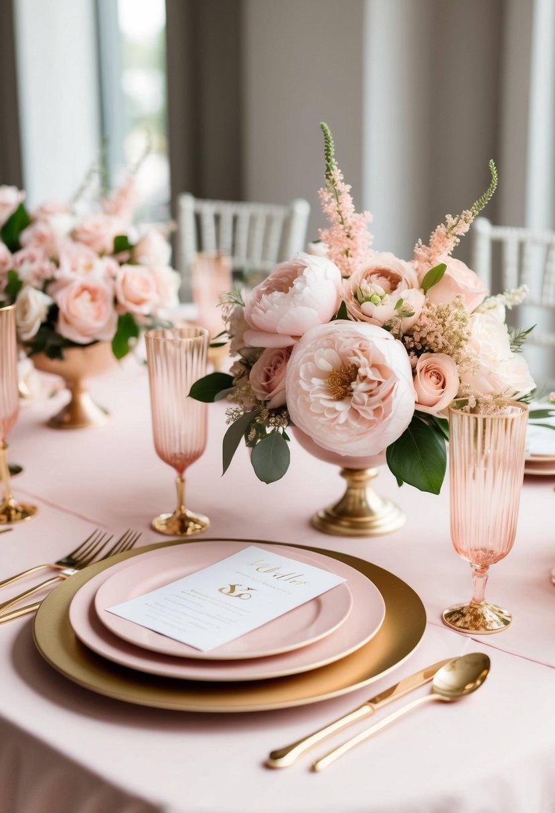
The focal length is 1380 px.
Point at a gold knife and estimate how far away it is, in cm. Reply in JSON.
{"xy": [353, 716], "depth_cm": 108.1}
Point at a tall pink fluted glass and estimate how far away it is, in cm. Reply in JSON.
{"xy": [485, 499], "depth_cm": 120.6}
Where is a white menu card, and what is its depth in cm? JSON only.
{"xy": [227, 598], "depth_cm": 123.3}
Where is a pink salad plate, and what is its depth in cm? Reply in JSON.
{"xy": [233, 670], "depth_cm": 111.8}
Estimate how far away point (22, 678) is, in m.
1.159
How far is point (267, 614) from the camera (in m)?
1.198
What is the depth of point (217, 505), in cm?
155.6
